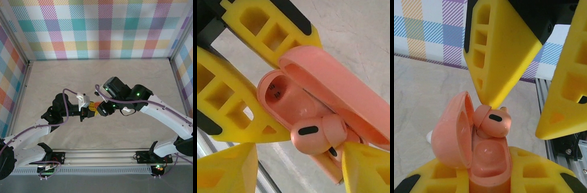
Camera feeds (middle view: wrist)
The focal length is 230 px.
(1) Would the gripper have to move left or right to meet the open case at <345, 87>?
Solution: Right, that's it.
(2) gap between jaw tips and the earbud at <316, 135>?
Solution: The gap is 11 mm.
